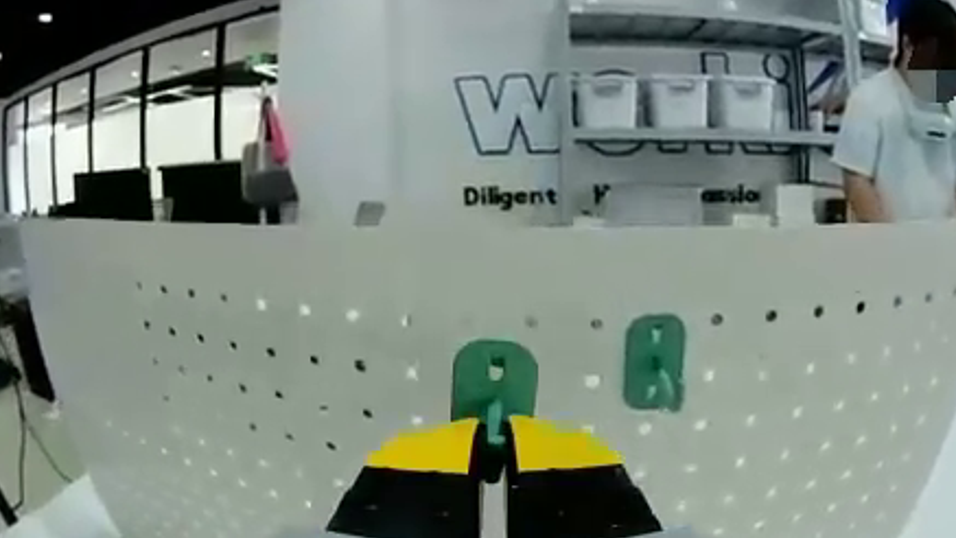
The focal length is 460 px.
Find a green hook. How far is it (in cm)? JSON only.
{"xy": [493, 379], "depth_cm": 12.6}
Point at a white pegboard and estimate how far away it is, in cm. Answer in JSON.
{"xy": [331, 388], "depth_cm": 20.1}
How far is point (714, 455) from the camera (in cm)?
17.7
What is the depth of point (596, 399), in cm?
18.2
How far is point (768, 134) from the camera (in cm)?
186.2
